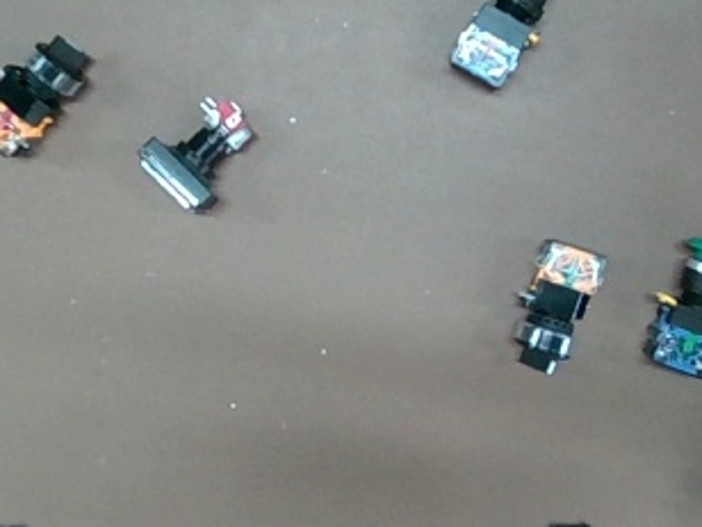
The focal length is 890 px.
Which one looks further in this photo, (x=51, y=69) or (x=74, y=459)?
(x=74, y=459)

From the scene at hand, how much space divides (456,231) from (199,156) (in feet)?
0.533

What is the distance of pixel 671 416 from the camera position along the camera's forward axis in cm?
54.3

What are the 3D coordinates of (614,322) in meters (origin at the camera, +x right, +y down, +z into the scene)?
(0.161, 0.036, 0.540)

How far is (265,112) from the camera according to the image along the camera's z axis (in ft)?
1.777

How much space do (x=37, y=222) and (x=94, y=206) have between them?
0.039m

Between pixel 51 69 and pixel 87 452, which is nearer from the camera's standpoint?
pixel 51 69

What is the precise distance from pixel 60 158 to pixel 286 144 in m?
0.144

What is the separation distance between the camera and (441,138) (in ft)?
1.759

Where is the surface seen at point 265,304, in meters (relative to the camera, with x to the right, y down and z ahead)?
(-0.053, 0.025, 0.553)

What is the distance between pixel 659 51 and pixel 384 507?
12.87 inches

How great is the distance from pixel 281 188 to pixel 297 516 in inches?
8.19

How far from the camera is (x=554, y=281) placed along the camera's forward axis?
1.703 feet

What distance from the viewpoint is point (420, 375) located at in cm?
55.1

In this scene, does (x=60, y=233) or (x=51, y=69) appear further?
(x=60, y=233)

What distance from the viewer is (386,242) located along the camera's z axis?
54.4 cm

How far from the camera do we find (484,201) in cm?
53.8

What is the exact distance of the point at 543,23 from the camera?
1.725 ft

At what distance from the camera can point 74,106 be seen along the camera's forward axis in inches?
21.60

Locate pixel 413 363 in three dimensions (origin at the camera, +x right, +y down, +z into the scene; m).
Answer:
(0.039, 0.062, 0.550)

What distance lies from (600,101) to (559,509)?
25.2 centimetres
